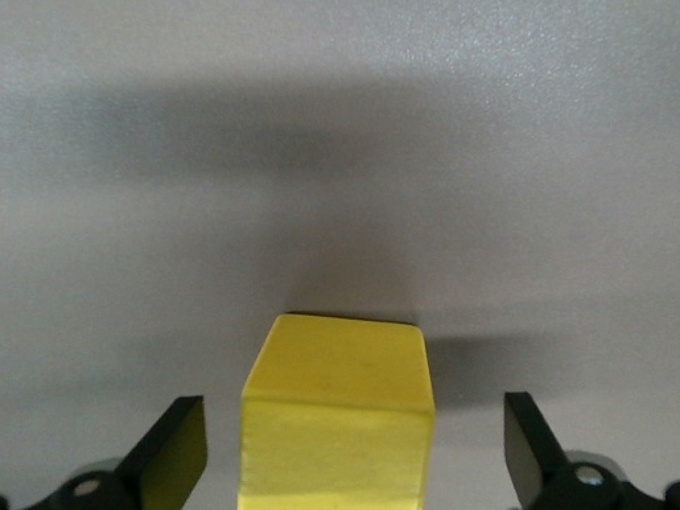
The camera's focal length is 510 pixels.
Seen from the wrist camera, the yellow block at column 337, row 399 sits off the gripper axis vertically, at 1.7 cm up.
